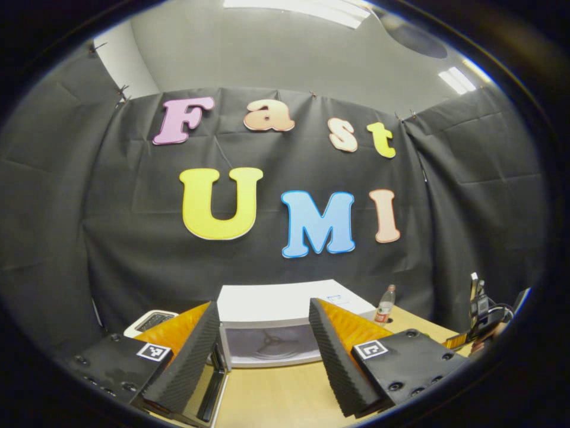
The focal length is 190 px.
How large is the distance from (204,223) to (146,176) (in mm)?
369

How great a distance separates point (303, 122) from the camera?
883 millimetres

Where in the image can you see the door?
(212, 386)

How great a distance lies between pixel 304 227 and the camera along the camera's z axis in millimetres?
807

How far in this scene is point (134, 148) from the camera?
0.64m

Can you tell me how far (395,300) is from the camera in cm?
81.7

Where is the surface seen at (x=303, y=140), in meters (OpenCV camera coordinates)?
(0.100, -0.406, 0.866)

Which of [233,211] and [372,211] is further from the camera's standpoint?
[372,211]

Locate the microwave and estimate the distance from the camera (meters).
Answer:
(273, 308), 0.431 meters

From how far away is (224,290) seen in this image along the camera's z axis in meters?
0.56

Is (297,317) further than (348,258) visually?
No

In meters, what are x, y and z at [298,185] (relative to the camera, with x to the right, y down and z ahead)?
(0.060, -0.143, 0.824)

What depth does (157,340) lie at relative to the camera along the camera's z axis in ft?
0.21

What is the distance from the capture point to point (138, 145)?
0.65m

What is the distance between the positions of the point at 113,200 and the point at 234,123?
703 millimetres

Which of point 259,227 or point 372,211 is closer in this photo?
point 259,227

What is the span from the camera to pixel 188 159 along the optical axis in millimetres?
722

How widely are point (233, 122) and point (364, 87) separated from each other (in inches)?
83.88

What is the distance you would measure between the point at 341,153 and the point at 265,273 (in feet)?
2.46
